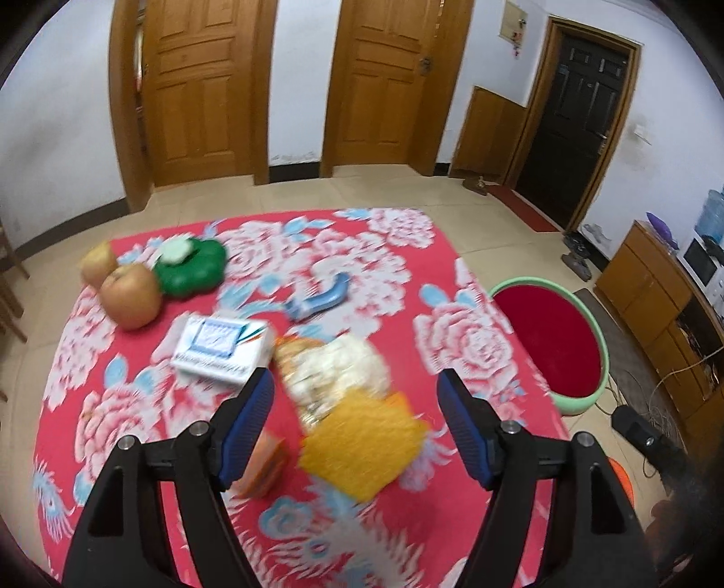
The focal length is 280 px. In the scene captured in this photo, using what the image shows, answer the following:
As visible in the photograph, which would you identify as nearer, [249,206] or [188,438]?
[188,438]

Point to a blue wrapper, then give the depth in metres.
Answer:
(319, 302), 0.272 metres

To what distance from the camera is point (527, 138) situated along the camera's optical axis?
1.983m

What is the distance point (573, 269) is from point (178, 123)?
2877 mm

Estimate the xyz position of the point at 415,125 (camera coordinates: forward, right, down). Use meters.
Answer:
(1.978, 0.481, -1.464)

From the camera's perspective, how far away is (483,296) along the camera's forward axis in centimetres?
32.8

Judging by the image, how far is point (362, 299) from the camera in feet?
0.978

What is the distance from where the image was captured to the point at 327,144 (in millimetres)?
1635

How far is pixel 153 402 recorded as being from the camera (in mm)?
181

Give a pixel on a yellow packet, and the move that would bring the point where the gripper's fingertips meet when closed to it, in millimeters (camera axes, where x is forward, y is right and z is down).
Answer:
(362, 445), offset (9, 3, 46)

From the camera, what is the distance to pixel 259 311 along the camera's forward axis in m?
0.267

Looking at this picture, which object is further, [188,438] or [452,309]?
[452,309]

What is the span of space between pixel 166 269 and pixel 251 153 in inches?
68.54

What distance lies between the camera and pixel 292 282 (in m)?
0.301

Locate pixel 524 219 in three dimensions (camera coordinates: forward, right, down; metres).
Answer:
(1.918, 1.359, -0.654)

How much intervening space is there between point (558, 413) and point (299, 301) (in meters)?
0.295

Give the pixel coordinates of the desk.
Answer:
(113, 411)

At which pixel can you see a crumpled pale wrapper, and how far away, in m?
[337,368], 0.170 m

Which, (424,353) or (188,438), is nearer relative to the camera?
(188,438)

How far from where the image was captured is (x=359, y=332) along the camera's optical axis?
0.266m

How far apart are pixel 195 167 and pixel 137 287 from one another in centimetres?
187.8
